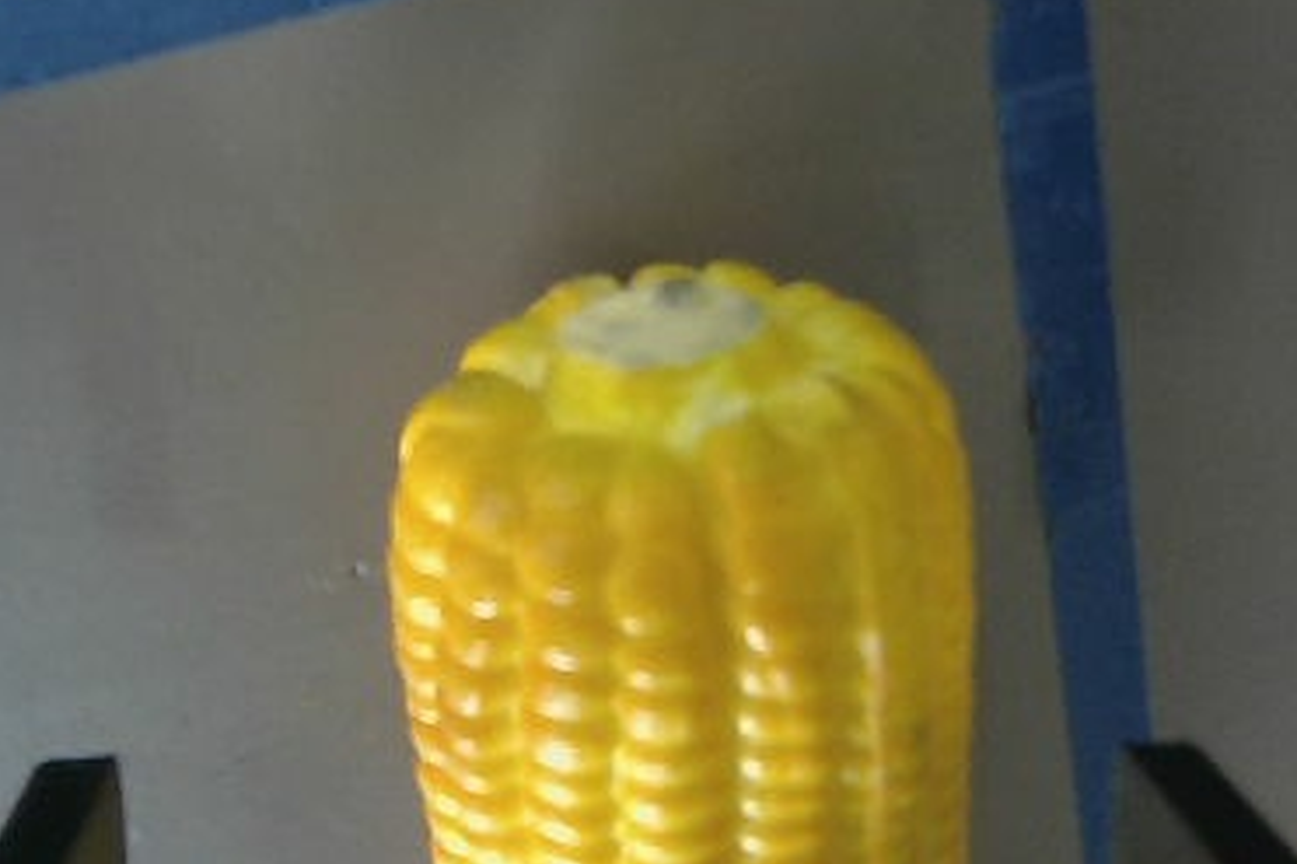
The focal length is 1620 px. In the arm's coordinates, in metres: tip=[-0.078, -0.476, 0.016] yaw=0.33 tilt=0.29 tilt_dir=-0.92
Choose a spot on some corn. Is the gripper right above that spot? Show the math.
Corn: at (683, 536)
Going straight down, the gripper lands at: (603, 789)
Error right in the picture ≈ 0.002 m
Error up in the picture ≈ 0.044 m
Picture right, in the arm's axes = (cos(yaw), sin(yaw)) = (cos(0.33), sin(0.33)) = (0.946, 0.324)
Picture up, in the arm's axes = (-sin(yaw), cos(yaw)) = (-0.324, 0.946)
Move = error right × picture right + error up × picture up = 0.002 × (0.946, 0.324) + 0.044 × (-0.324, 0.946) = (-0.012, 0.042) m
New position = tip + move = (-0.078, -0.476) + (-0.012, 0.042) = (-0.090, -0.434) m
Length of the move = √((-0.012)² + 0.042²) = 0.044 m
Lined up (within 0.02 m)? 0.044 ≥ 0.02, so no
